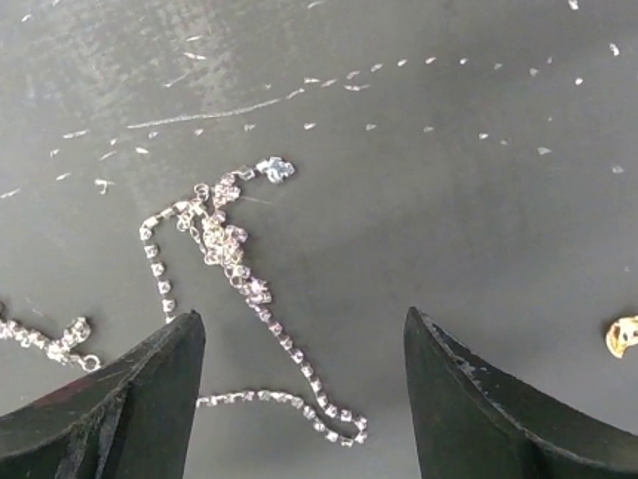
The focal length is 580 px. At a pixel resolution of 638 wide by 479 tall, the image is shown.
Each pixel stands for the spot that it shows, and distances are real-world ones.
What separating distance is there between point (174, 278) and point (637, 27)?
0.14m

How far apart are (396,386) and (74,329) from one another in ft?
0.31

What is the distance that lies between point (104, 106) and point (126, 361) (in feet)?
0.24

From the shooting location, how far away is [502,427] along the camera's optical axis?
0.08 m

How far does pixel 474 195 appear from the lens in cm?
15.7

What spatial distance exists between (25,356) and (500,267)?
0.14 meters

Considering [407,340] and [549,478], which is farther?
[407,340]

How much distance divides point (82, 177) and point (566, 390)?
0.15 meters

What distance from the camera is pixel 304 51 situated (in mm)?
147

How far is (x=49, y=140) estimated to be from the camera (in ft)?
0.50

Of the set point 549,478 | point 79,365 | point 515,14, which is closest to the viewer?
point 549,478

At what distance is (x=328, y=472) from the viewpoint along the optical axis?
0.581 ft

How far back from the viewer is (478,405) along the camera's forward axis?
8.9cm

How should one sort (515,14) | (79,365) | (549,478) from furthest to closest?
(79,365) → (515,14) → (549,478)

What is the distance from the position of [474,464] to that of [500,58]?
103mm

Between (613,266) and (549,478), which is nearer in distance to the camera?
(549,478)

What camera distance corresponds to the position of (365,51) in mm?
147

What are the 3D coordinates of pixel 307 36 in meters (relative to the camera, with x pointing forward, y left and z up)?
(0.146, 0.003, 0.051)

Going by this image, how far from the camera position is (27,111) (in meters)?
0.15

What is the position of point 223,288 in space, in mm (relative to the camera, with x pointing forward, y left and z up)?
(162, 27, -14)

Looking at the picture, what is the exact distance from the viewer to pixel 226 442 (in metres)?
0.17

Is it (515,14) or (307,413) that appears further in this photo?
(307,413)

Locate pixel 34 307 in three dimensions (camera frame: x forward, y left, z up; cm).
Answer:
(16.3, 8.0, -1.9)
